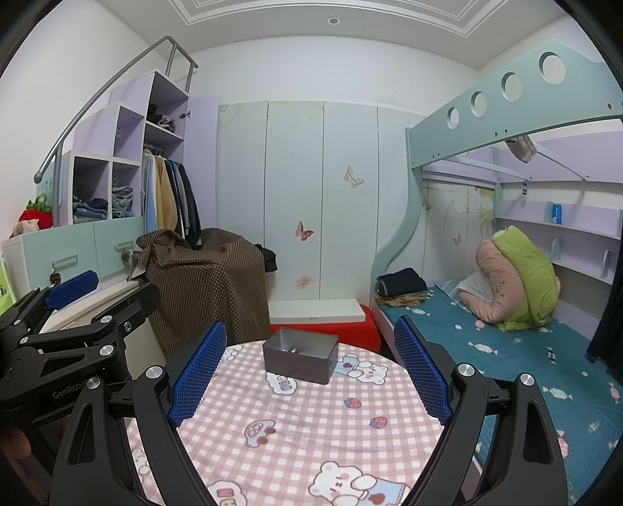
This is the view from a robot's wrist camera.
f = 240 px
Prompt: Can you tell how far the spot at (286, 273) is from the camera in feet? No need to be exact. Just the number.
Response: 6

Prompt: Camera distance of the spot at (168, 184) in feet? No need to be exact. Just the number.
Response: 4

Prompt: How far off is the spot at (401, 157) from whoever took this picture in feet? No need to be exact. Just the number.
Response: 5

